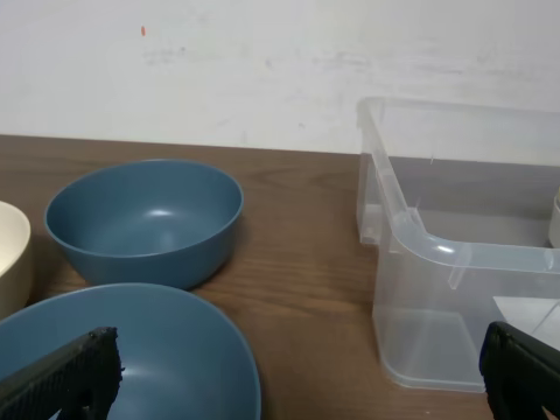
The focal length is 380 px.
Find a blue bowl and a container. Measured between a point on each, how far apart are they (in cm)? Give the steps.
Blue bowl: at (141, 219), depth ≈ 40.1 cm
Container: at (468, 165), depth ≈ 43.9 cm
Difference across the image ≈ 37.0 cm
Depth difference = 43.9 - 40.1 = 3.8 cm
Distance = sqrt(difference across the image^2 + depth difference^2) = sqrt(37.0^2 + 3.8^2) = 37.2 cm
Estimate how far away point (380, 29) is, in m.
0.511
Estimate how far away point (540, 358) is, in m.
0.071
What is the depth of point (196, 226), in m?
0.401
